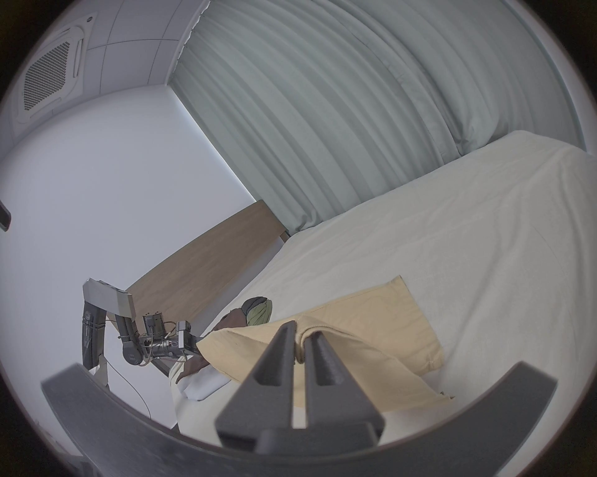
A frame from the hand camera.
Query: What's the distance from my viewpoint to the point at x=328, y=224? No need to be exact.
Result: about 116 centimetres
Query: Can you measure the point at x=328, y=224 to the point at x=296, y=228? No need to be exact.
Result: about 40 centimetres
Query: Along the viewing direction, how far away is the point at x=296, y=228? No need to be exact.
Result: about 148 centimetres
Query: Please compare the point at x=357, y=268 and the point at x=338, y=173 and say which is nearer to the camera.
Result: the point at x=357, y=268
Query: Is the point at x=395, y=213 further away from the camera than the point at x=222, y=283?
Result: no
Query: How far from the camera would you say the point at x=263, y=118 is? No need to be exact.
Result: about 108 centimetres
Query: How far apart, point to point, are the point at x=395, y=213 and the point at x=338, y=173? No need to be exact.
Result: about 59 centimetres
